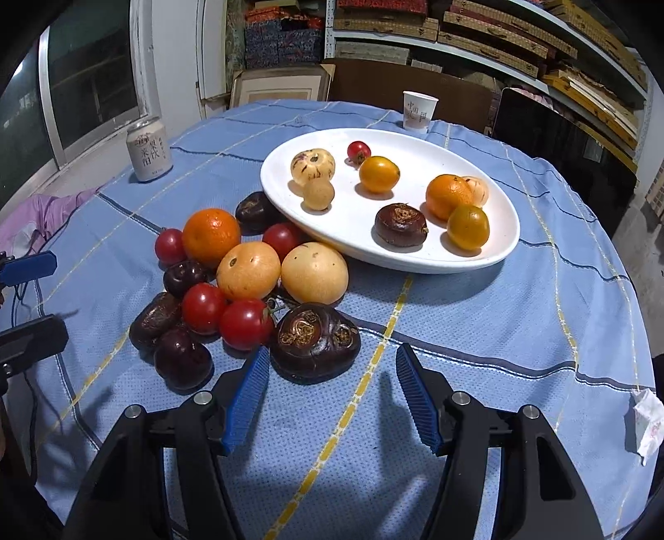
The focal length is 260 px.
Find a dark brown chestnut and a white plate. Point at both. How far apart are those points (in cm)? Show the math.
Dark brown chestnut: at (314, 344), depth ≈ 12.4 cm
White plate: at (423, 158), depth ≈ 29.2 cm
Gap in the image plane ≈ 23.1 cm
Depth gap = 29.2 - 12.4 = 16.8 cm
Distance = sqrt(gap in the image plane^2 + depth gap^2) = sqrt(23.1^2 + 16.8^2) = 28.6 cm
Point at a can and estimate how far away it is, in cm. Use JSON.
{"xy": [148, 147], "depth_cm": 24.7}
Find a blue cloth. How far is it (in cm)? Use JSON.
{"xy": [547, 329], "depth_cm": 15.2}
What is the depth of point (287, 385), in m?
0.130
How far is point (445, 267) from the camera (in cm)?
14.3
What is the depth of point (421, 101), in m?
0.382
